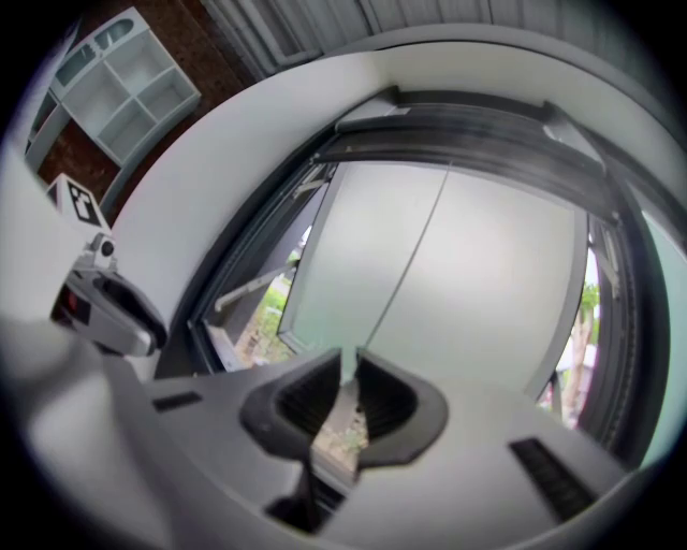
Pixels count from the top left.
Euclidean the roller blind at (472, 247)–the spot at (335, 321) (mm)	452
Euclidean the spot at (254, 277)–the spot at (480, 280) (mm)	638
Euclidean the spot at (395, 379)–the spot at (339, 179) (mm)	631
